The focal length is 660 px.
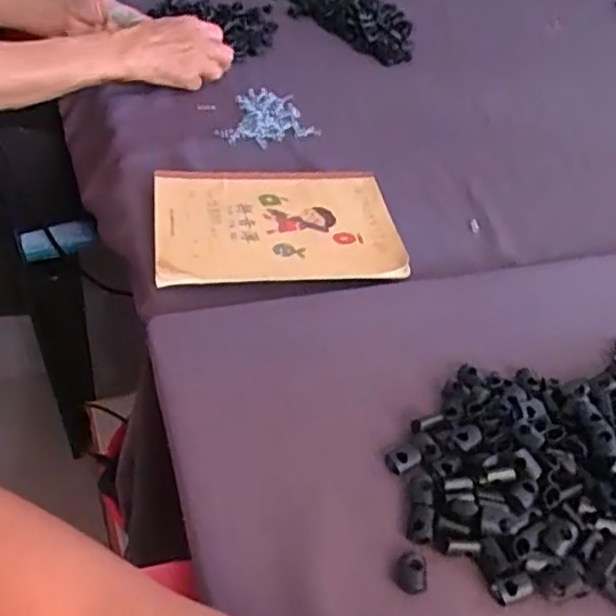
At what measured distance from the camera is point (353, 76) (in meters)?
0.898

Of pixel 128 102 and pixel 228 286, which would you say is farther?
pixel 128 102

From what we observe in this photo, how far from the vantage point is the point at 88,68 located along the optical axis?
2.122 ft

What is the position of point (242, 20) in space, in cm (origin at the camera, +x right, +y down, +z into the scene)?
(-9.0, -39.1, 89.2)

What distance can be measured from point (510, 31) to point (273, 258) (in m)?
0.729

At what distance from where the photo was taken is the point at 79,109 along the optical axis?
0.742 m

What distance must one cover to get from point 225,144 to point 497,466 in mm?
442

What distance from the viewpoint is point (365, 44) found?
914 millimetres

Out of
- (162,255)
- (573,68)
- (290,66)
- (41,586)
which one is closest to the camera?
(41,586)

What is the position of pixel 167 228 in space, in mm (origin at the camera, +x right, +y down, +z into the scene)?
(-119, -67, 547)

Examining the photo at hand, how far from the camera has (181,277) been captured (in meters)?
0.515

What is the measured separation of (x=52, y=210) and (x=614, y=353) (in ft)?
2.039

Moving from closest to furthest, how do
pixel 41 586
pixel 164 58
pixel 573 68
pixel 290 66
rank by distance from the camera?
pixel 41 586, pixel 164 58, pixel 290 66, pixel 573 68

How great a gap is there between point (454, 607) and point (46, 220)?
63.8 centimetres

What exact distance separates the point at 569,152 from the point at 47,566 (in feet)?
2.363

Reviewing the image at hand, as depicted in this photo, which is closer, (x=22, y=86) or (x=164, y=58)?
(x=22, y=86)

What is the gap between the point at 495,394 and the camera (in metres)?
0.446

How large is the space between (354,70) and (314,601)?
0.728m

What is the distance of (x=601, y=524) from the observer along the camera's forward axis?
394 mm

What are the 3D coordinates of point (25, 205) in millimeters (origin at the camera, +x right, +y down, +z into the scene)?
(-337, -122, 766)

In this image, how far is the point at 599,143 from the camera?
0.817 meters

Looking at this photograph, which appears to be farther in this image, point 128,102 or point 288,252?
point 128,102

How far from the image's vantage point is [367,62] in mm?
914
